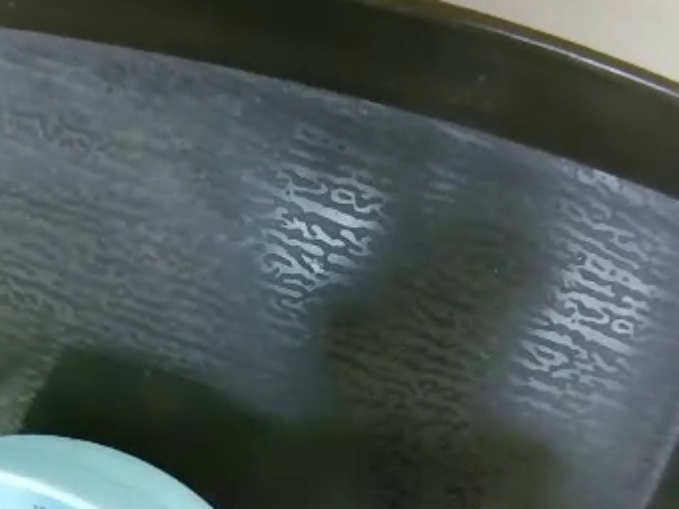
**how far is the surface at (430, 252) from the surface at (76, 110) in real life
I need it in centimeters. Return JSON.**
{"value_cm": 8.1}

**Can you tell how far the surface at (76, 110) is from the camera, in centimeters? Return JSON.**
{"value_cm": 14.7}

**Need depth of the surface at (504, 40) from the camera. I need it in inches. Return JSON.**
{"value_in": 4.5}

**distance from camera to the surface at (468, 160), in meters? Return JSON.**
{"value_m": 0.143}

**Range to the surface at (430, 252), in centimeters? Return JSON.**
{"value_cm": 14.7}

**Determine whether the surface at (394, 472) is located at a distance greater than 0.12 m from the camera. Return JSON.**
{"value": true}

